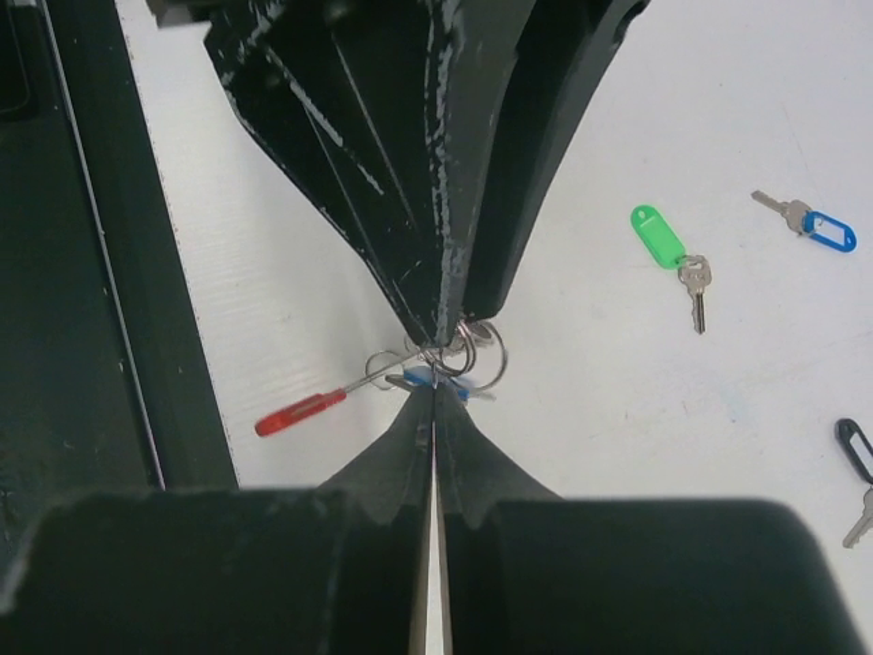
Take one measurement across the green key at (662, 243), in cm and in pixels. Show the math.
True span ≈ 4.8 cm
Opposite edges: (636, 207), (679, 265)
Span in pixels = √((679 - 636)² + (265 - 207)²) = 72 px
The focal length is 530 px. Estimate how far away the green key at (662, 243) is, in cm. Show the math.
Distance from the camera = focal length × true span / span in pixels = 530 × 4.8 / 72 = 35.3 cm
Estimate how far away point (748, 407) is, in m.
0.35
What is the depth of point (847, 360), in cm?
37.7
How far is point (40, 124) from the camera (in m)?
0.28
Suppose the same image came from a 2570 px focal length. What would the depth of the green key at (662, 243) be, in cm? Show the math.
Distance from the camera = focal length × true span / span in pixels = 2570 × 4.8 / 72 = 171.3 cm
